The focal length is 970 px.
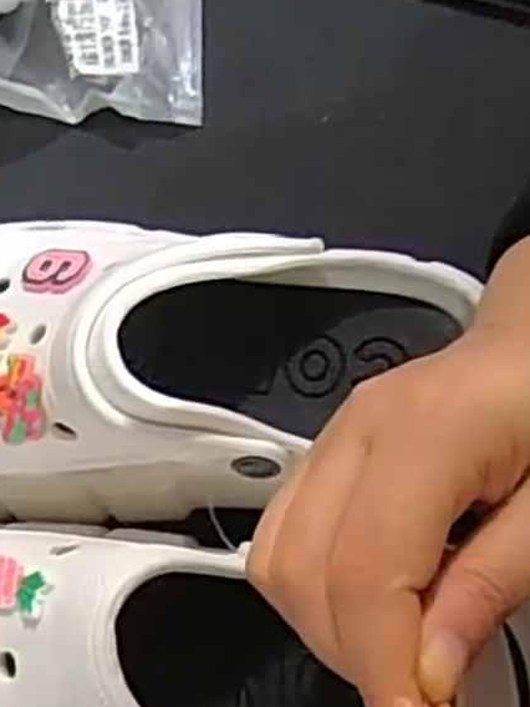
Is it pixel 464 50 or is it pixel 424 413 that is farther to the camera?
pixel 464 50

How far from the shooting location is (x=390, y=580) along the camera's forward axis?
0.669ft

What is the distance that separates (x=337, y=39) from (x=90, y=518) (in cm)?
25.2

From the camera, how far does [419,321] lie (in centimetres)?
34.2

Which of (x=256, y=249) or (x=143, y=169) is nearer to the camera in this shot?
(x=256, y=249)

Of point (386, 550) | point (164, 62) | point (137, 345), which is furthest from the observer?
point (164, 62)

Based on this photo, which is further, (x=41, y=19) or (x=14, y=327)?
(x=41, y=19)

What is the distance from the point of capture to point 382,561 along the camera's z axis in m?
0.206

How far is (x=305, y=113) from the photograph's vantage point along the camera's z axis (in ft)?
1.450

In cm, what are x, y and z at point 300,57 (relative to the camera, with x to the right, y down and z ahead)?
(1.7, -14.2, 45.5)

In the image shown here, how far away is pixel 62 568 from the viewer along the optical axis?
0.280 m

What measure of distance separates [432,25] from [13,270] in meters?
0.238

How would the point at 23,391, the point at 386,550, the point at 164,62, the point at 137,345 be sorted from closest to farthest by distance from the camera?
the point at 386,550 < the point at 23,391 < the point at 137,345 < the point at 164,62

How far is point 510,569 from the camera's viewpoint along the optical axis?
8.61 inches

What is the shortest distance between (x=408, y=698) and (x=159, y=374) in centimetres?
16.5

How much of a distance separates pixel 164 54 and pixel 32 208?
93 mm

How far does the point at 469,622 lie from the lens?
21.3 centimetres

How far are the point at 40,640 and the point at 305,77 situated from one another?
0.285 m

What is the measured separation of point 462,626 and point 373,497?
3.3cm

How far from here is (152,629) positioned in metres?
0.305

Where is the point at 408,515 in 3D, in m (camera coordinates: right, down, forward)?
(0.031, 0.035, 0.209)

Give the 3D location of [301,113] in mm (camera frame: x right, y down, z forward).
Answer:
(17, -111, 443)

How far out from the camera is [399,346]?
1.111ft
